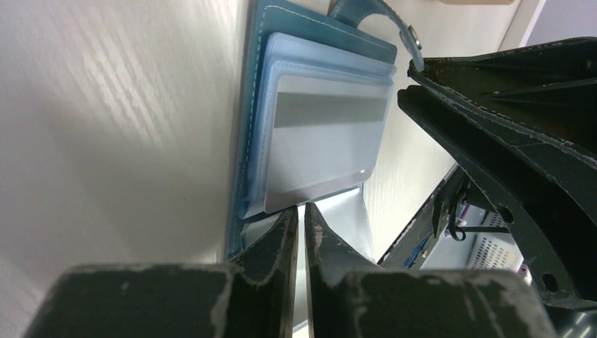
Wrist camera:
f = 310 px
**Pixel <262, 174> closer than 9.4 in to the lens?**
Yes

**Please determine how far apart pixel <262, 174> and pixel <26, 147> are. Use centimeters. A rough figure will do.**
7 cm or so.

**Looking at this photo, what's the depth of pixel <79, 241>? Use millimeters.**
About 84 mm.

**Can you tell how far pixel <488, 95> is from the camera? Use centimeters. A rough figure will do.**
The depth is 13 cm.

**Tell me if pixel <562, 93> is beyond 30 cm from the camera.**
No

